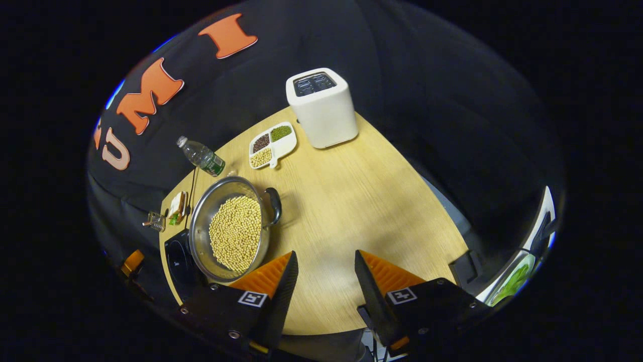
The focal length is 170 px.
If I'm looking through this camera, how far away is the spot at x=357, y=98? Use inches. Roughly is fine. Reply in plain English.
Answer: From the lens, the spot at x=357, y=98 is about 27 inches away.
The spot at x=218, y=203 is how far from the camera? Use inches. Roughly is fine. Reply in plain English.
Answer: From where the picture was taken, the spot at x=218, y=203 is about 14 inches away.
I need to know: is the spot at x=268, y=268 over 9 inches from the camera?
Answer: no
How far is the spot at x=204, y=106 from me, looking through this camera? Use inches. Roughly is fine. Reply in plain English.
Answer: The z-distance from the camera to the spot at x=204, y=106 is 16 inches.
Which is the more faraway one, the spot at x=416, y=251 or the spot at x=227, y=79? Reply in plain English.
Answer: In terms of distance to the camera, between the spot at x=416, y=251 and the spot at x=227, y=79 the larger belongs to the spot at x=227, y=79.
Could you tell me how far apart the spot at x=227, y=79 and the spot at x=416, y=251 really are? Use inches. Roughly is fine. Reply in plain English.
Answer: From the spot at x=227, y=79 to the spot at x=416, y=251 it is 29 inches.
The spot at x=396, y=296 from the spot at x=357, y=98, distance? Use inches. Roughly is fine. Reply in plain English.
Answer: The spot at x=396, y=296 and the spot at x=357, y=98 sit about 33 inches from each other.
